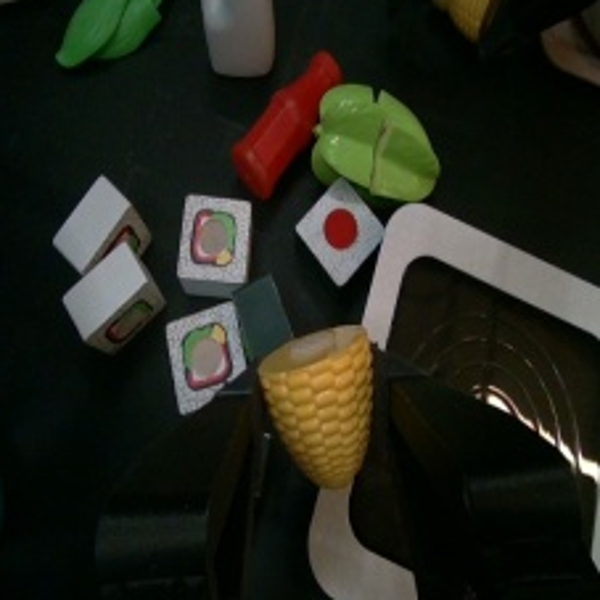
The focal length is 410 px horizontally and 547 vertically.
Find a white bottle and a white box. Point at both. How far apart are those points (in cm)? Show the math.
White bottle: at (236, 3), depth ≈ 22.4 cm
White box: at (104, 220), depth ≈ 20.6 cm
Gap in the image plane ≈ 11.2 cm
Depth gap = 22.4 - 20.6 = 1.8 cm
Straight-line distance = √(gap in the image plane² + depth gap²) = √(11.2² + 1.8²) = 11.3 cm
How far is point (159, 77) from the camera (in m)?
0.27
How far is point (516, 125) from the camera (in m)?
0.27
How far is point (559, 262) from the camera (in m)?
0.25
